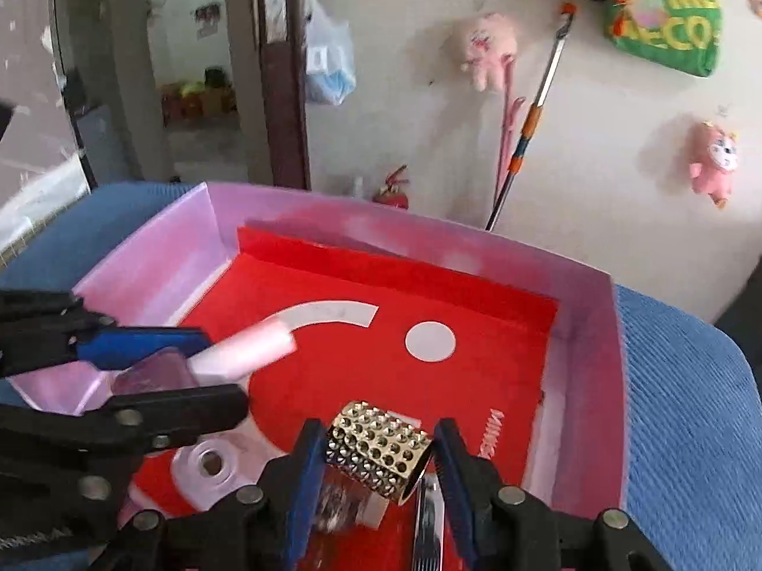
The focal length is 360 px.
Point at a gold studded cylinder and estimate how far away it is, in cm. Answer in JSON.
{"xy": [378, 455], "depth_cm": 10.1}
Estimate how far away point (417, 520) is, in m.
0.15
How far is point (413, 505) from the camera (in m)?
0.16
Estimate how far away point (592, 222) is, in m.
0.95
